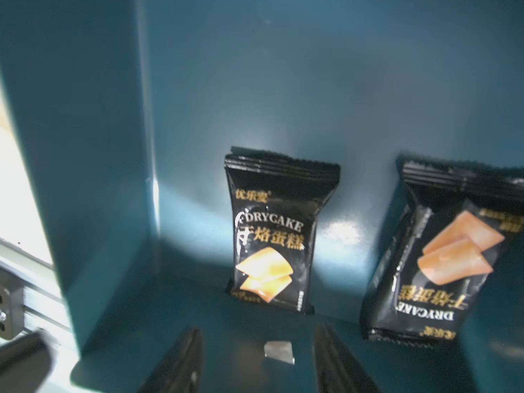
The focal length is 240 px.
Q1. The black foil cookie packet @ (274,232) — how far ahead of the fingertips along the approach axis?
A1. Approximately 0.04 m.

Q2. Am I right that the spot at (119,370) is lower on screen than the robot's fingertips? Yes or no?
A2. Yes.

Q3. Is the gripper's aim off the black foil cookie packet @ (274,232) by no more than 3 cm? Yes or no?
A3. yes

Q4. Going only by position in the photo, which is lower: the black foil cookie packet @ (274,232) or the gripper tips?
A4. The gripper tips.

